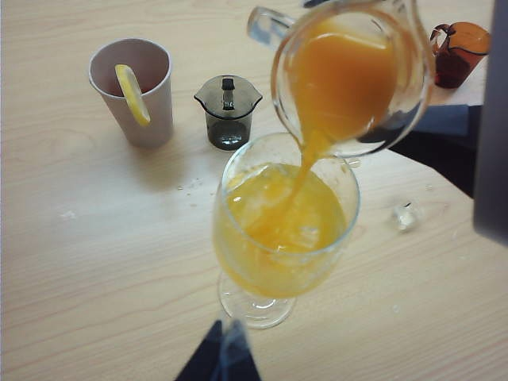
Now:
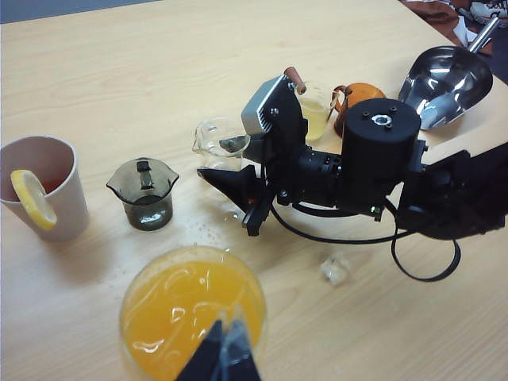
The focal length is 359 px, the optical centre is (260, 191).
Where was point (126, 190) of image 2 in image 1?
[210, 106]
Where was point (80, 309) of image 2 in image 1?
[160, 209]
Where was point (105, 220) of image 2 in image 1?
[187, 134]
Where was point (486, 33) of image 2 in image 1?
out of view
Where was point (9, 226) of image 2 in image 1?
[103, 127]
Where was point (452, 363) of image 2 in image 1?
out of view
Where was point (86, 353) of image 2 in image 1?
[162, 247]
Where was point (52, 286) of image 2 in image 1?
[137, 186]
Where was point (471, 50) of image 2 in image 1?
out of view
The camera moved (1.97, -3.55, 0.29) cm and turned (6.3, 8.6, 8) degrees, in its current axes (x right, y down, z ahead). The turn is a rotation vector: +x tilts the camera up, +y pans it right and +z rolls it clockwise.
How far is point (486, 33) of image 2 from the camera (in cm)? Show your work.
Same point in image 1: out of view, so can't triangulate
Estimated depth ≈ 61.8 cm
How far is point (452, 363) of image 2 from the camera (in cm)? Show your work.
Same point in image 1: out of view, so can't triangulate
Estimated depth ≈ 36.1 cm
